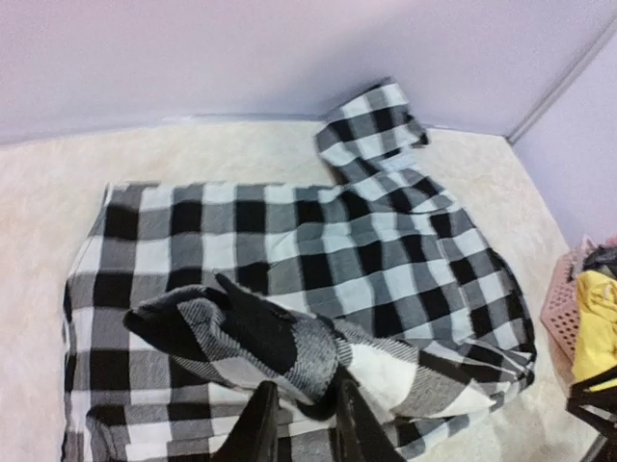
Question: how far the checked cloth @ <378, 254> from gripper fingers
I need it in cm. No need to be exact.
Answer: 32 centimeters

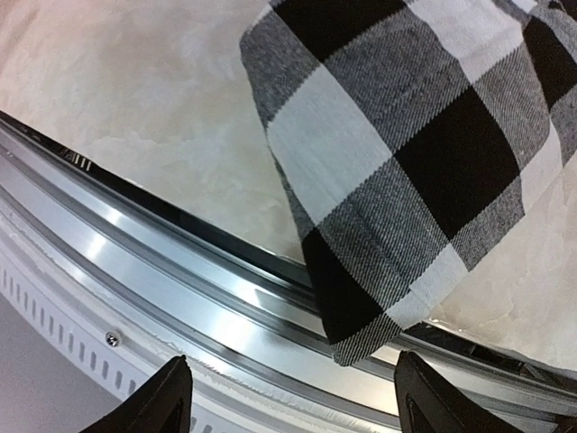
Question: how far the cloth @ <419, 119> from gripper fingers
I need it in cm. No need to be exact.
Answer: 9 centimeters

